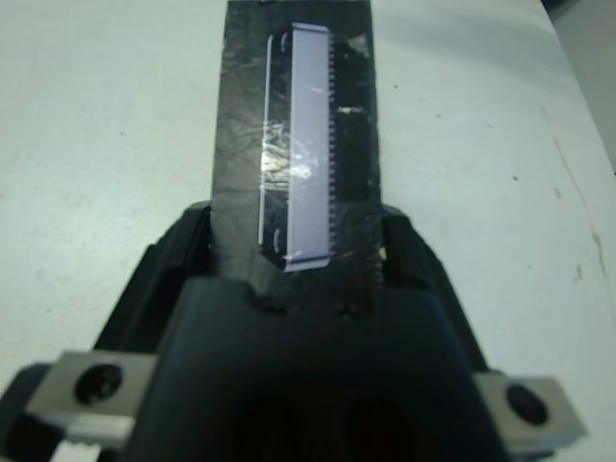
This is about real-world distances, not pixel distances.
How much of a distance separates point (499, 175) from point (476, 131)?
0.034m

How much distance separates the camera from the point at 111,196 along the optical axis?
0.392ft

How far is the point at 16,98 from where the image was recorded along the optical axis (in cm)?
12.4

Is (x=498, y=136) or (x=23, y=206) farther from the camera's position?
(x=498, y=136)

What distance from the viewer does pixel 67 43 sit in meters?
0.140

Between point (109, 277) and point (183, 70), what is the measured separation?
0.376 feet

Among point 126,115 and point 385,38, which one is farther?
point 385,38

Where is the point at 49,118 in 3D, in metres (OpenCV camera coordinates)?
(-0.109, -0.051, 0.125)

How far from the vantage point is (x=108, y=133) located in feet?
0.425

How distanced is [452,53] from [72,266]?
0.896 feet

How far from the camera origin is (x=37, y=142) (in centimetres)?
11.9

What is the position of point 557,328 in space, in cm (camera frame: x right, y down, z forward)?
(14.8, 5.4, 15.6)

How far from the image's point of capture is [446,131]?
185 mm

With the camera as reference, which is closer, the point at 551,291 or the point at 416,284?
the point at 416,284

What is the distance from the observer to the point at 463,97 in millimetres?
200

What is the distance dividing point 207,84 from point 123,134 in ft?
0.173

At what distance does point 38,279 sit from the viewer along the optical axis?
0.336 ft
